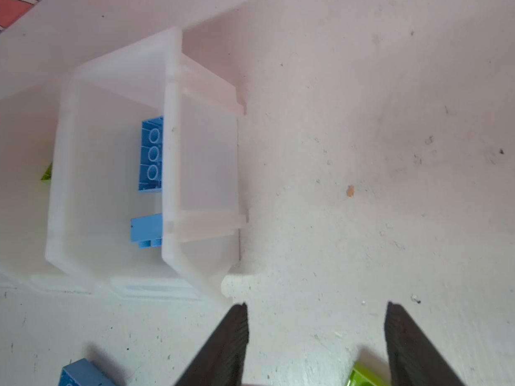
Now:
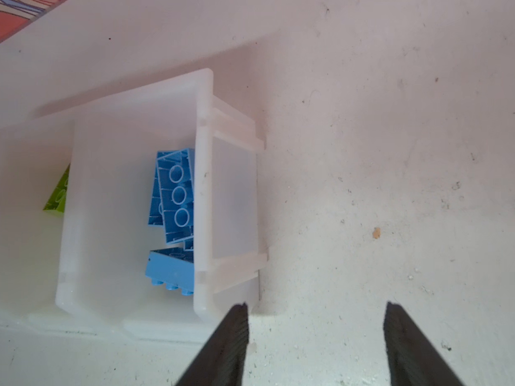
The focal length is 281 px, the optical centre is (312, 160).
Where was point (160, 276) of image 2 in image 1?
[142, 237]
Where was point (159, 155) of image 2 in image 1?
[144, 123]
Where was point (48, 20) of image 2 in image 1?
[48, 2]
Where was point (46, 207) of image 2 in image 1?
[43, 178]
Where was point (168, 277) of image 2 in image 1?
[151, 237]
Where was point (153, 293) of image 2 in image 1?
[141, 255]
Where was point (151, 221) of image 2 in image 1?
[140, 187]
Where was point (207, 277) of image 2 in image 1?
[175, 227]
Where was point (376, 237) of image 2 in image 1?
[349, 195]
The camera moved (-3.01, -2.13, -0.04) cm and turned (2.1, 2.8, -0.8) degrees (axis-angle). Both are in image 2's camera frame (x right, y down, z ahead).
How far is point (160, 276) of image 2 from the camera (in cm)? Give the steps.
In image 1: (142, 237)
Lens distortion: small, but non-square pixels can throw off triangulation
Estimated depth ≈ 22.5 cm
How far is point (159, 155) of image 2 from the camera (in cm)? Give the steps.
In image 1: (144, 123)
Lens distortion: small
Corrected for the turn = (144, 123) rotated by (-2.1, -2.8, 0.8) degrees = (126, 130)
Disparity in x = 126 - 159 = -33 px
Pixels from centre = 126 - 312 = -186 px
Depth = (focal length × move right - pixels from centre × move ahead) / disparity = (281 × (-3.01) - (-186) × (-0.04)) / (-33) = (-845.81 - 7.44) / (-33) = -853.25 / (-33) = 25.9 cm
